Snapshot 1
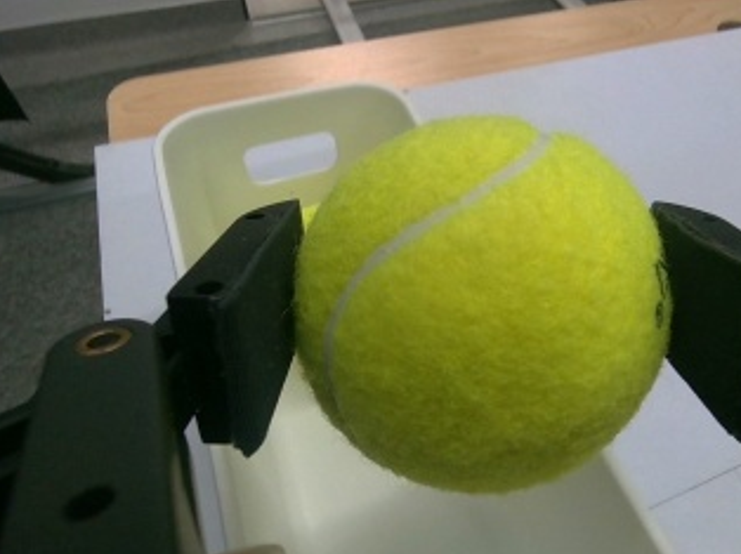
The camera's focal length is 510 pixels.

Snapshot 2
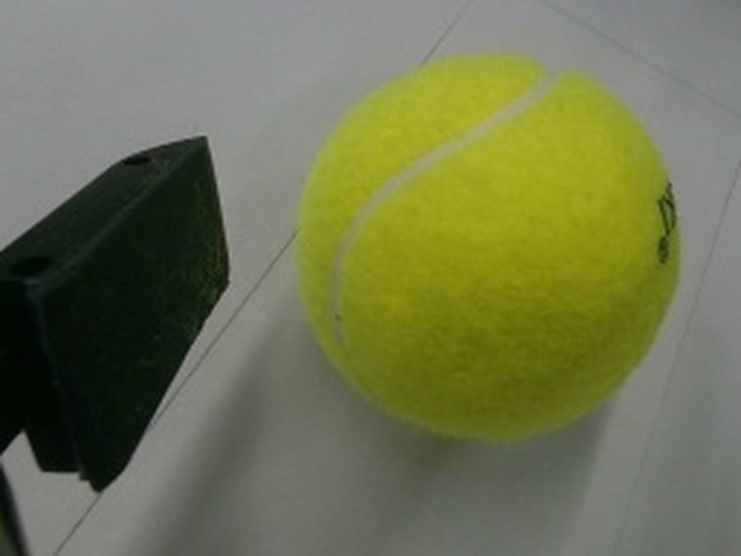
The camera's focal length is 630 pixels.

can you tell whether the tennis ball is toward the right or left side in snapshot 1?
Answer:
right
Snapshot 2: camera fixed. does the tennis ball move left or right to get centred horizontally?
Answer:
left
